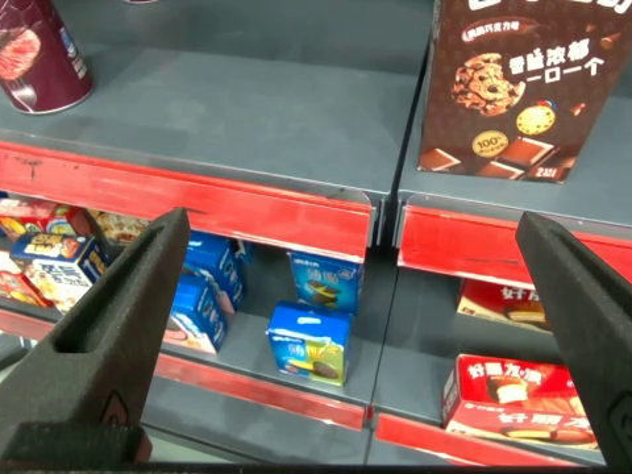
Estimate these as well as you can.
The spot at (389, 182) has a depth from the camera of twenty-eight centimetres.
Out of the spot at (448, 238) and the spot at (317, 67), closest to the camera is the spot at (448, 238).
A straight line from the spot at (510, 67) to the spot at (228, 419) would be seventy-two centimetres long.
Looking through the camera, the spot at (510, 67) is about twenty-two centimetres away.
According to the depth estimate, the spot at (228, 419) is seventy-six centimetres from the camera.
